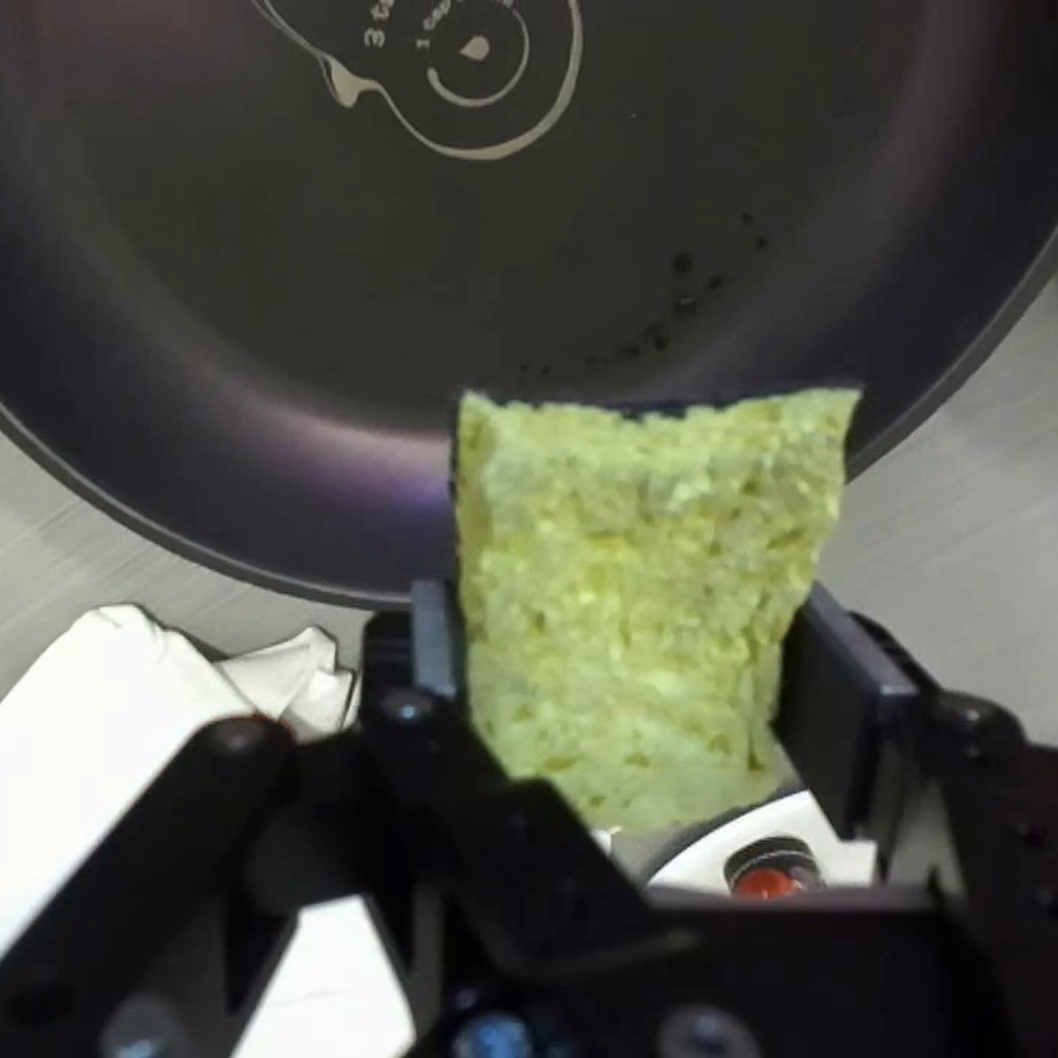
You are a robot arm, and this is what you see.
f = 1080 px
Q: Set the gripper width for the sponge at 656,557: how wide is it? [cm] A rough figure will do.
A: about 5 centimetres
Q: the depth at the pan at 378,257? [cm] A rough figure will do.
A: about 33 centimetres
